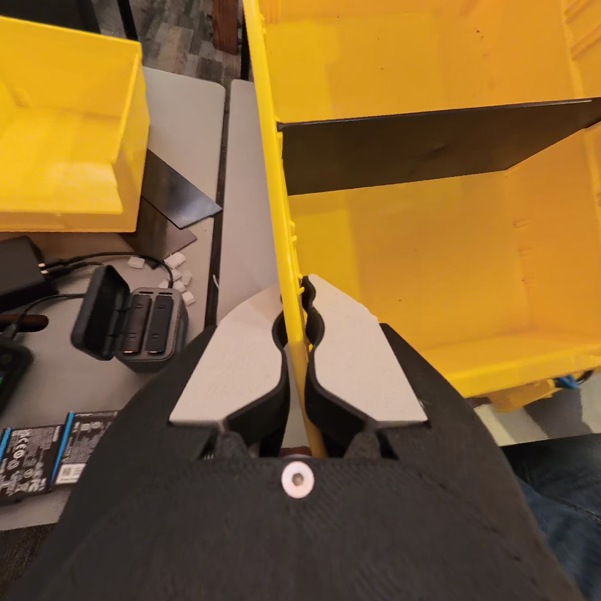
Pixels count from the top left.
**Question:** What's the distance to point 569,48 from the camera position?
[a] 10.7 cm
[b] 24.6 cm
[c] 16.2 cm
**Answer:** [c]

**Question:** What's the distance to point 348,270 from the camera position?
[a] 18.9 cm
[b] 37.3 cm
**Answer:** [a]

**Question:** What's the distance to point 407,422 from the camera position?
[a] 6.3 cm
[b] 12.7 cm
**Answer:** [a]

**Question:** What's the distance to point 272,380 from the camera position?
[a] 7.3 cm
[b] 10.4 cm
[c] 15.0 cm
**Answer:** [a]

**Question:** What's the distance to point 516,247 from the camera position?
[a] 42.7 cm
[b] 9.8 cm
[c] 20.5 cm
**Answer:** [c]

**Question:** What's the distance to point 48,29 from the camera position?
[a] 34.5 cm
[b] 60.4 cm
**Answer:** [a]

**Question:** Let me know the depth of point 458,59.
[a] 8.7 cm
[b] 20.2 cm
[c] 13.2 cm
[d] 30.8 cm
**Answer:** [b]

